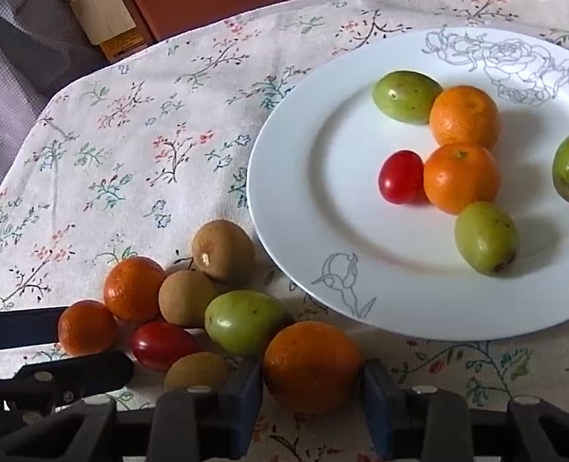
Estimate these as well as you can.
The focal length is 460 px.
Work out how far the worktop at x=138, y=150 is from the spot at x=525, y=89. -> Measured point to point, the worktop at x=138, y=150 and the spot at x=525, y=89 are 24.8 centimetres apart.
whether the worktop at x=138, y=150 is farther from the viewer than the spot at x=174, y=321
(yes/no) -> yes
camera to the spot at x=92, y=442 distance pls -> Relative to the camera, the spot at x=92, y=442 sits at a depth of 6.9 centimetres.
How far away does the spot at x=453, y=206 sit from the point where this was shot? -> From the viewpoint of this photo, the spot at x=453, y=206 is 17.9 centimetres away.
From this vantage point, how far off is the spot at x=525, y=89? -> Measured from the camera, the spot at x=525, y=89 is 22.3 centimetres away.
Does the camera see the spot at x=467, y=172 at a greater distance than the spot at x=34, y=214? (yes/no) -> no
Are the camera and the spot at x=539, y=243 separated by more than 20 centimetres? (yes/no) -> no
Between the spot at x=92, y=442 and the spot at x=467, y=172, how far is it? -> The segment joining the spot at x=467, y=172 and the spot at x=92, y=442 has a length of 15.8 centimetres.
